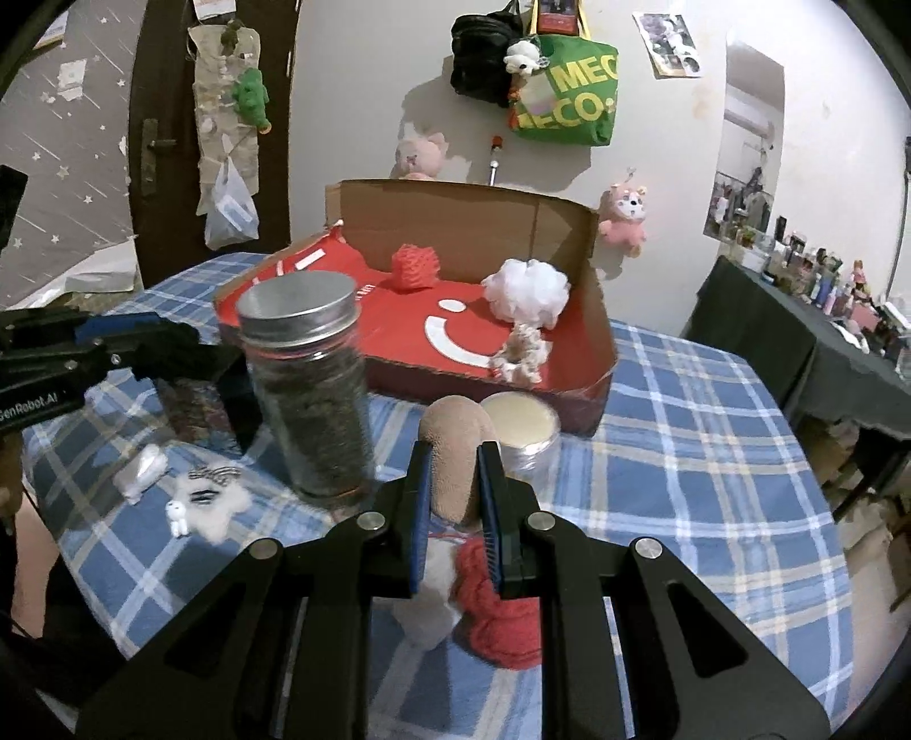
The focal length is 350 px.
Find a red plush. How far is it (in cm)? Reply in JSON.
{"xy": [415, 266], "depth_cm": 41.0}
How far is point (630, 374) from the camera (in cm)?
33.2
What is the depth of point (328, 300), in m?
0.132
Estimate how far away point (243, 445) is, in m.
0.211
